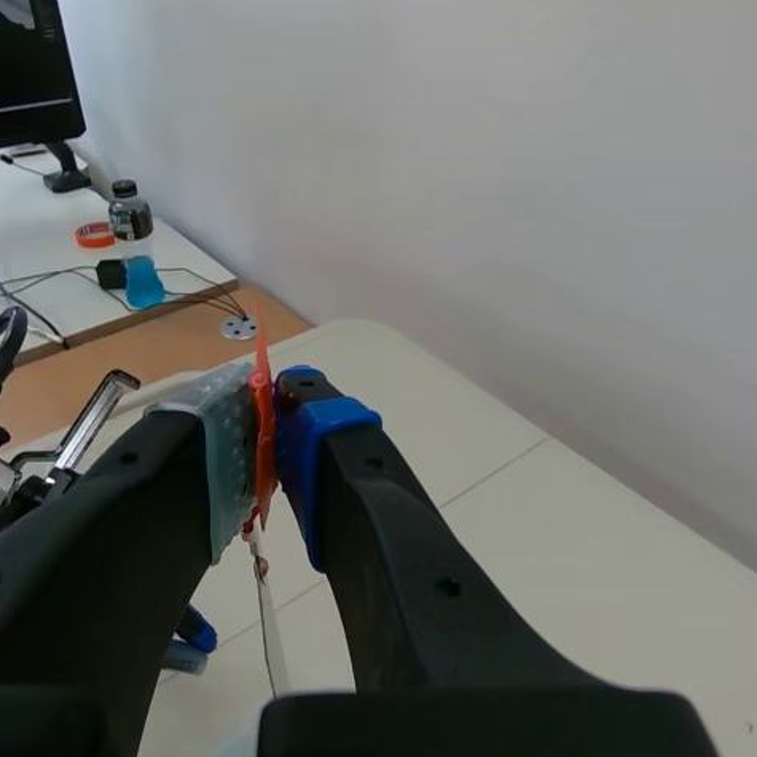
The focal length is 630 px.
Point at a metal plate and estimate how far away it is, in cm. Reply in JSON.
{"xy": [236, 330], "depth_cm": 108.5}
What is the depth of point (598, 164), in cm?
57.9
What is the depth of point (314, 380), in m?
0.121
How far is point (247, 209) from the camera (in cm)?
112.9
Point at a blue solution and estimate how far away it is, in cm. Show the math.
Position in the image: (145, 290)
Edge pixels: (143, 256), (145, 307)
Apparent span = sqrt((145 - 143)^2 + (307 - 256)^2) = 51 px
Physical span: about 9.1 cm
Depth = focal length * physical span / apparent span = 630 * 9.1 / 51 = 112.4 cm
